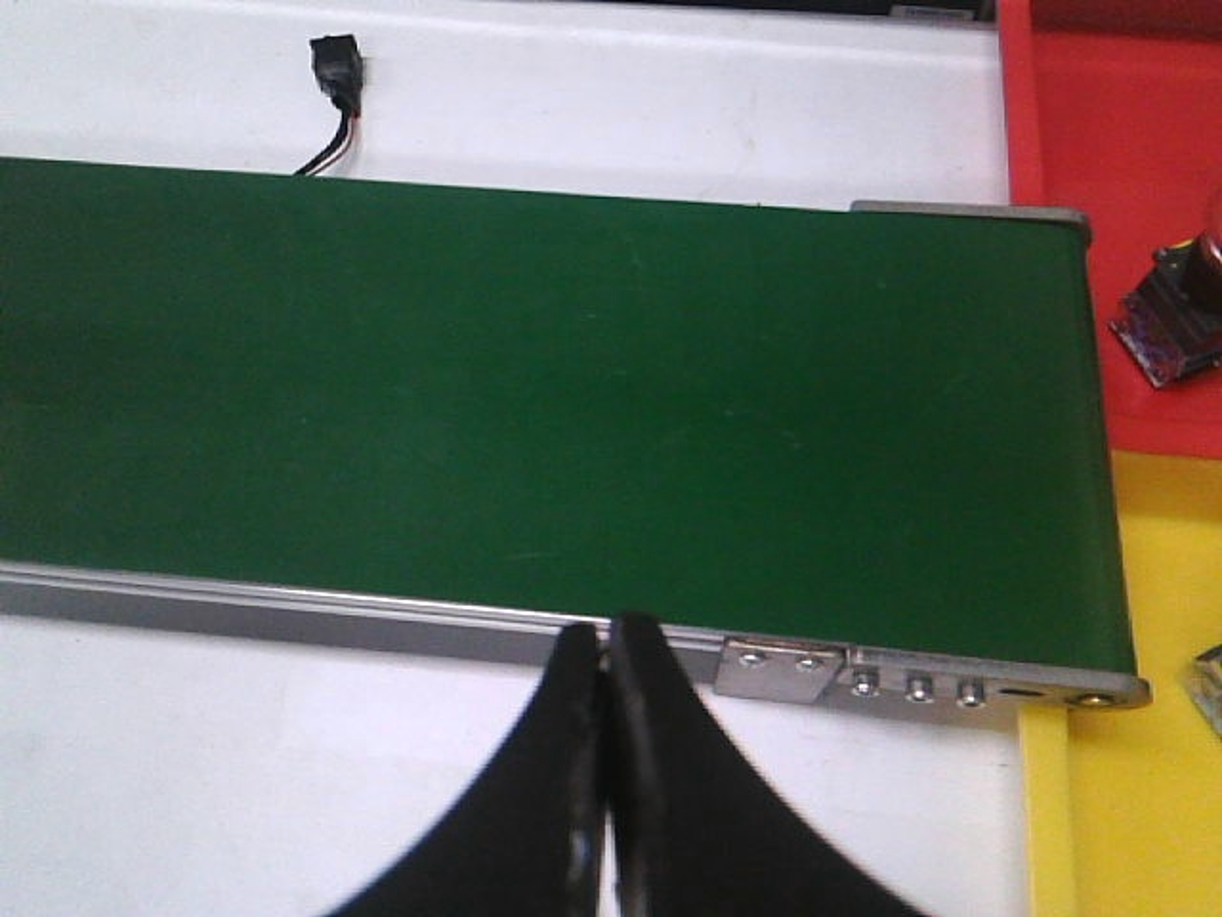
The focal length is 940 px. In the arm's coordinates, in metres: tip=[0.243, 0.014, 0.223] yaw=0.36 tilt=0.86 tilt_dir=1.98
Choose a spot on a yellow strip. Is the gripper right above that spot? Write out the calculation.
Yellow strip: at (1041, 725)
Where the gripper would land: (662, 826)
Error right in the image ≈ 0.114 m
Error up in the image ≈ 0.030 m
Image right, in the arm's axes = (cos(yaw), sin(yaw)) = (cos(0.36), sin(0.36)) = (0.936, 0.352)
Image up, in the arm's axes = (-sin(yaw), cos(yaw)) = (-0.352, 0.936)
Move = error right × image right + error up × image up = 0.114 × (0.936, 0.352) + 0.030 × (-0.352, 0.936) = (0.096, 0.068) m
Target = tip + move = (0.243, 0.014) + (0.096, 0.068) = (0.339, 0.082) m
Length of the move = √(0.096² + 0.068²) = 0.118 m
Lined up (within 0.02 m)? 0.118 ≥ 0.02, so no
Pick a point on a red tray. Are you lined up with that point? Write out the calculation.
Red tray: at (1114, 81)
Where the gripper would land: (662, 826)
Error right in the image ≈ 0.216 m
Error up in the image ≈ 0.314 m
Image right, in the arm's axes = (cos(yaw), sin(yaw)) = (cos(0.36), sin(0.36)) = (0.936, 0.352)
Image up, in the arm's axes = (-sin(yaw), cos(yaw)) = (-0.352, 0.936)
Move = error right × image right + error up × image up = 0.216 × (0.936, 0.352) + 0.314 × (-0.352, 0.936) = (0.092, 0.370) m
Target = tip + move = (0.243, 0.014) + (0.092, 0.370) = (0.335, 0.384) m
Length of the move = √(0.092² + 0.370²) = 0.381 m
Lined up (within 0.02 m)? 0.381 ≥ 0.02, so no
